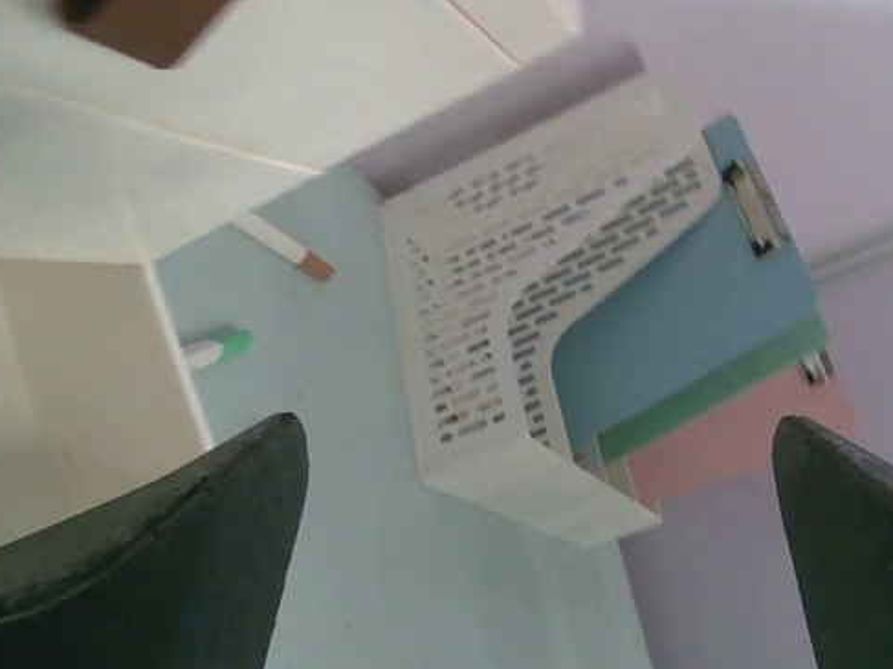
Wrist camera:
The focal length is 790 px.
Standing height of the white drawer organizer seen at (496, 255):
25cm
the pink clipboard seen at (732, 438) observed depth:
81cm
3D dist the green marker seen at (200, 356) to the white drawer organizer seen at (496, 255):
27cm
